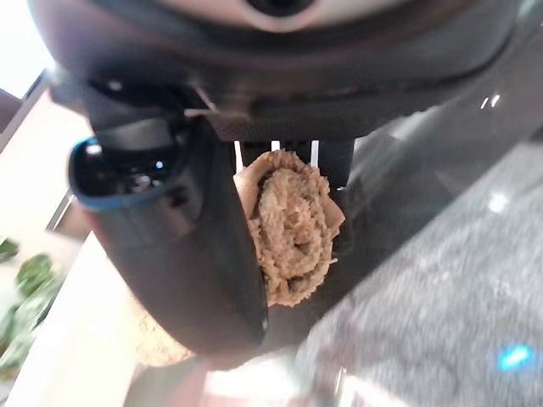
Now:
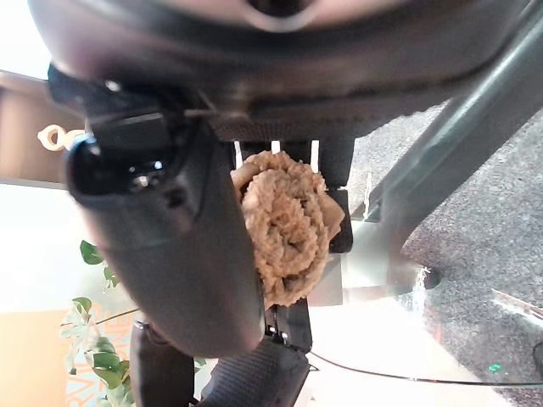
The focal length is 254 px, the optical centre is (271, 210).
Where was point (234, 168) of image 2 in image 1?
moved
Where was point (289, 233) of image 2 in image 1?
moved
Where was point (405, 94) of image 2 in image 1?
on the gripper
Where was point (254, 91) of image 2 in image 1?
on the gripper
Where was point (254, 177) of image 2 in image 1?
moved
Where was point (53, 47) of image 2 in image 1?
on the gripper
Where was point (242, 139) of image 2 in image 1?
on the gripper
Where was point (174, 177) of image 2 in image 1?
on the gripper
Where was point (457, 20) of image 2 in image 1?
on the gripper
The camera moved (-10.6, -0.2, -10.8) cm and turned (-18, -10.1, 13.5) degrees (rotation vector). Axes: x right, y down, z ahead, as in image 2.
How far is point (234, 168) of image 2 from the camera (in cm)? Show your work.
Same point in image 1: it moved, so can't triangulate
Estimated depth ≈ 9.5 cm
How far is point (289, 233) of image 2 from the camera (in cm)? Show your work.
Same point in image 1: it moved, so can't triangulate
Estimated depth ≈ 9.1 cm
